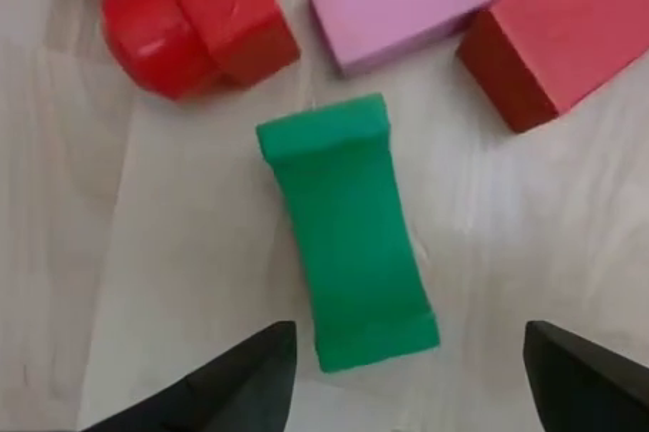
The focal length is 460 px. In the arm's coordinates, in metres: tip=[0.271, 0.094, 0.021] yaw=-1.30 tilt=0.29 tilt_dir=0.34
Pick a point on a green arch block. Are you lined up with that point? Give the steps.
Green arch block: at (345, 230)
Spot straight below the gripper: (411, 332)
Offset right in the image ≈ -0.016 m
Offset up in the image ≈ 0.025 m
Image right, in the arm's axes = (cos(yaw), sin(yaw)) = (cos(-1.30), sin(-1.30)) = (0.267, -0.964)
Image up, in the arm's axes = (-sin(yaw), cos(yaw)) = (0.964, 0.267)
Move = offset right · image right + offset up · image up = -0.016 · (0.267, -0.964) + 0.025 · (0.964, 0.267) = (0.020, 0.022) m
Goal = tip + move = (0.271, 0.094) + (0.020, 0.022) = (0.291, 0.116) m
Distance to move = √(0.020² + 0.022²) = 0.030 m
Lined up (within 0.02 m)? 0.030 ≥ 0.02, so no
